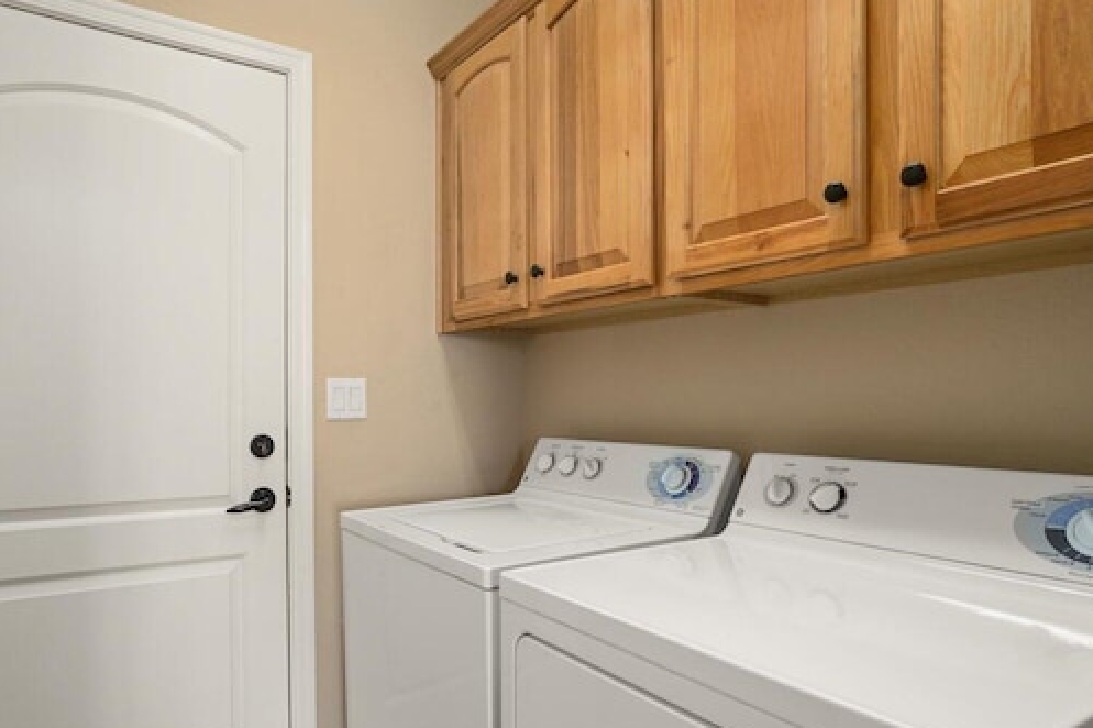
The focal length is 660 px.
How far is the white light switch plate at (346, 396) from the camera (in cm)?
193.2
